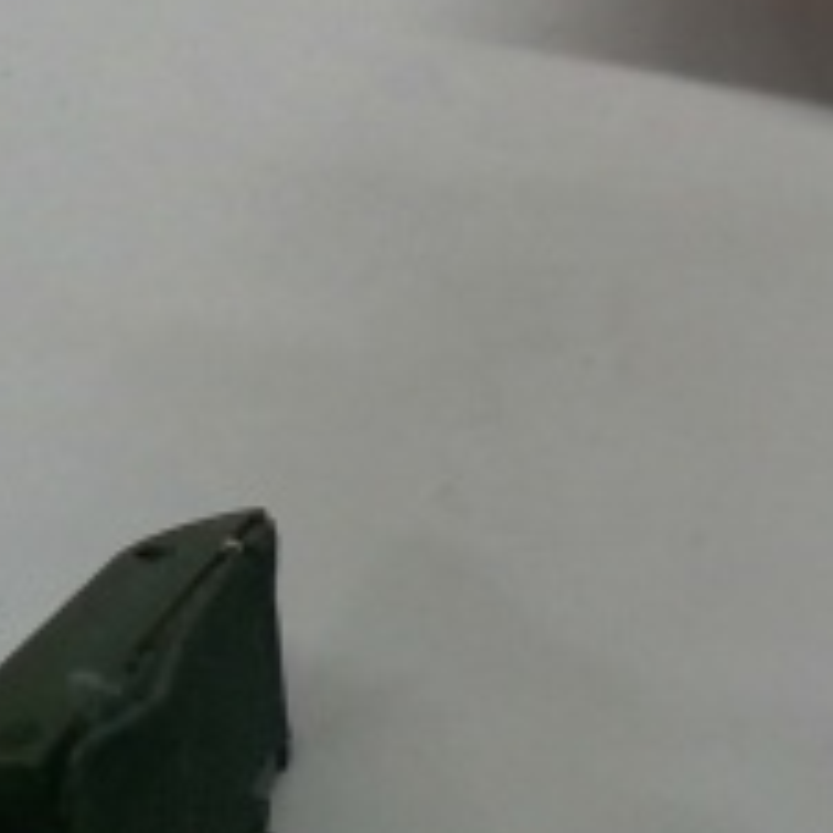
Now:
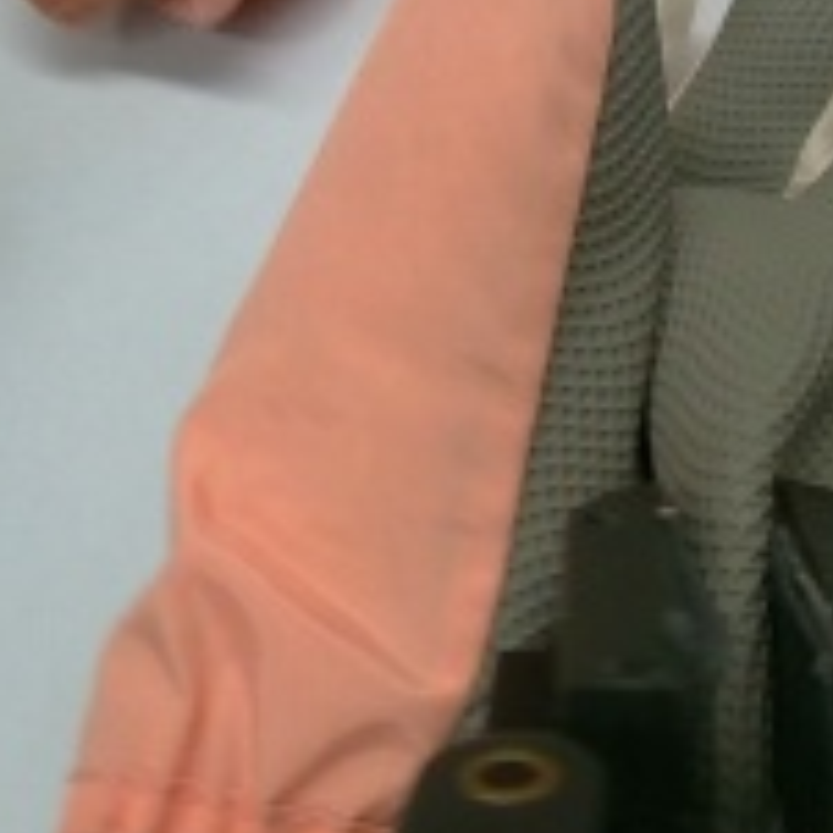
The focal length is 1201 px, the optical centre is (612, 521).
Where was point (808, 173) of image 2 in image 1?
out of view
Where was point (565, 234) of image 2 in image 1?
out of view
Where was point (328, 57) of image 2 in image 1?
out of view
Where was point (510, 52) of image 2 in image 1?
out of view
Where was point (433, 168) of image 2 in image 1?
out of view
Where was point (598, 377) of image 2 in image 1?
out of view
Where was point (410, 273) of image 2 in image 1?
out of view
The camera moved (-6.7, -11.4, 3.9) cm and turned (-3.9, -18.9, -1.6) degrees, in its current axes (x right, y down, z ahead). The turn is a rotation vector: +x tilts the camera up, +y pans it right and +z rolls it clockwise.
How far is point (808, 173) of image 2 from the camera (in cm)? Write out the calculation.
Same point in image 1: out of view, so can't triangulate
Depth ≈ 12.3 cm
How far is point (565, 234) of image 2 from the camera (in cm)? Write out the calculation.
Same point in image 1: out of view, so can't triangulate
Depth ≈ 10.8 cm
